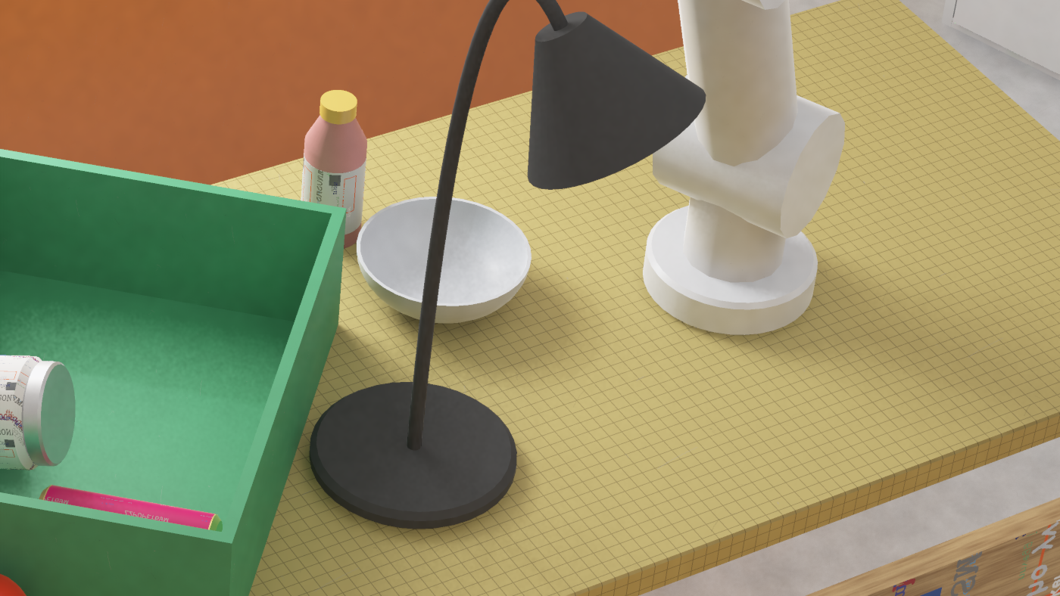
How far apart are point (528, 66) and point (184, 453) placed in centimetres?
90.8

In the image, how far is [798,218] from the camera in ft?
9.375

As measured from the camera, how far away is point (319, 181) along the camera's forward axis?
9.521ft

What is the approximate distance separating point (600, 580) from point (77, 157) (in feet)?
2.753

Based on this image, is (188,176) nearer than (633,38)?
Yes

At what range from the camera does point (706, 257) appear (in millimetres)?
2897

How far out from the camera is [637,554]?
2689mm

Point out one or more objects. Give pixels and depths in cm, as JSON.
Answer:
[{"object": "jar", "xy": [35, 412], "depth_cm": 257.3}]

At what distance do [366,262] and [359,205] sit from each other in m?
0.060

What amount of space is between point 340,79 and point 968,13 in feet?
4.873

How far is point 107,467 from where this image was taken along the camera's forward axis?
2.709 metres

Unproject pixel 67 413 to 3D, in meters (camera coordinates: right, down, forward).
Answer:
(-0.345, 0.086, 2.630)

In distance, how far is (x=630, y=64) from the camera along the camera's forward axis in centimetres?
243.1

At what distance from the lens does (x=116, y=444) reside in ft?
8.956

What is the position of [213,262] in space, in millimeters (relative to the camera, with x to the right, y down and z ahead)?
(-255, -28, 2839)

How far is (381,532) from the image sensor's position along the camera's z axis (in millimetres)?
2683

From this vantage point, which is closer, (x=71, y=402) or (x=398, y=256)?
(x=71, y=402)

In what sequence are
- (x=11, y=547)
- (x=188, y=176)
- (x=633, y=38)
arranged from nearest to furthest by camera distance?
(x=11, y=547) < (x=188, y=176) < (x=633, y=38)
